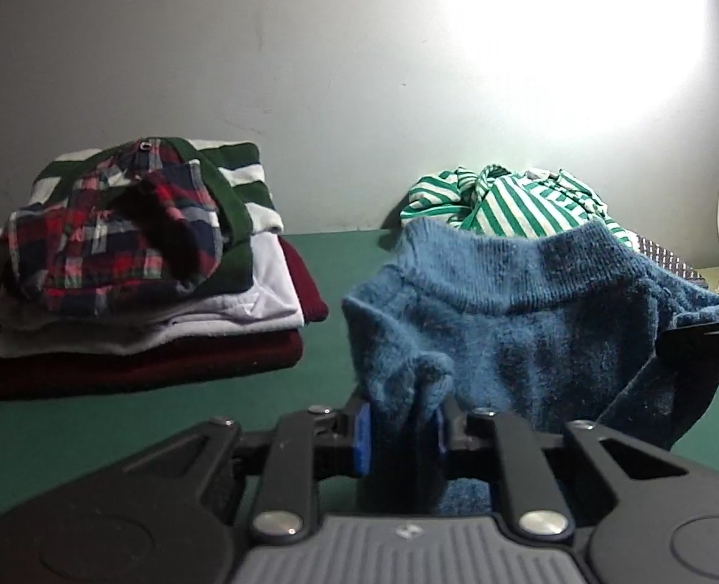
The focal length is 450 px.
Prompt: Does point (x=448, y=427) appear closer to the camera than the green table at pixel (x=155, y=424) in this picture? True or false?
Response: true

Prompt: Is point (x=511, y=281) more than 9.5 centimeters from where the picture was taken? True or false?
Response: true

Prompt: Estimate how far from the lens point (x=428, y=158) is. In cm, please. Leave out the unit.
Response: 53.1

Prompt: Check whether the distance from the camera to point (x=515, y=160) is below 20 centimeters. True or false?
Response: false

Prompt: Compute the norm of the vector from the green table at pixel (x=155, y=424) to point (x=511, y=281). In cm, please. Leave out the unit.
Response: 26.2

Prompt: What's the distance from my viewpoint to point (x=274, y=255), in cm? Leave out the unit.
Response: 37.0

